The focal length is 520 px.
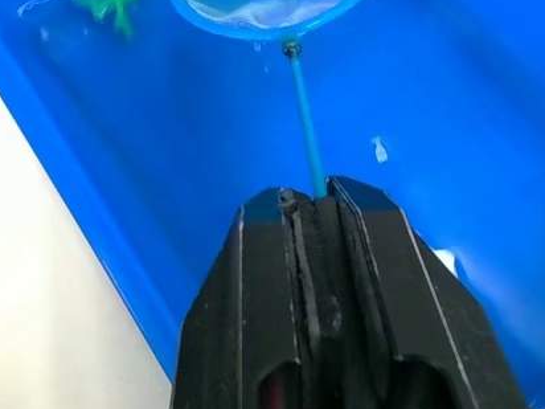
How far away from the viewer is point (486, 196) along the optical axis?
0.614 ft

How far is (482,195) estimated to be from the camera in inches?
7.38

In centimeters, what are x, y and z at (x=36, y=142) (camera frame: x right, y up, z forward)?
(-6.9, 1.8, 15.0)

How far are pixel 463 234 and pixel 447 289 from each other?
0.426 feet

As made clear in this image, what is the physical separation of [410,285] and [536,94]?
0.161m

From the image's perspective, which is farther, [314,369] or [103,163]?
[103,163]

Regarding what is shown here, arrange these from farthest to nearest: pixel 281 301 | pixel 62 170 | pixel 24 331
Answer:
pixel 24 331
pixel 62 170
pixel 281 301

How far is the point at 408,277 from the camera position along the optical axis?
0.206 ft

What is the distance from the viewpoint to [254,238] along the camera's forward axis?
0.231ft

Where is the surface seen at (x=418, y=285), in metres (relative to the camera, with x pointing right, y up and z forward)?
(0.017, -0.010, 0.062)

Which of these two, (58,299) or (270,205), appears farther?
(58,299)

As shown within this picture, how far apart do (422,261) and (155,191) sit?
0.149 meters

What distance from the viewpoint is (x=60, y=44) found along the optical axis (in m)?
0.224

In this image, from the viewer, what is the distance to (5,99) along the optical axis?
15.7 cm

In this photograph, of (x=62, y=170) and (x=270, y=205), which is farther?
(x=62, y=170)

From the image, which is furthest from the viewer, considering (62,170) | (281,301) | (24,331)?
(24,331)

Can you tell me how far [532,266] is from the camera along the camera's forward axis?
178 millimetres

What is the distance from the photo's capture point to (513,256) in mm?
180

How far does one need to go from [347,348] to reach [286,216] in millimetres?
22

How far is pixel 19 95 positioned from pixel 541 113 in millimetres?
182

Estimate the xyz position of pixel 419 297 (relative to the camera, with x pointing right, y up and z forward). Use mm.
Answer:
(17, -11, 61)

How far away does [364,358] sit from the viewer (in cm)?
6.2

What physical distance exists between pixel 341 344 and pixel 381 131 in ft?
0.481
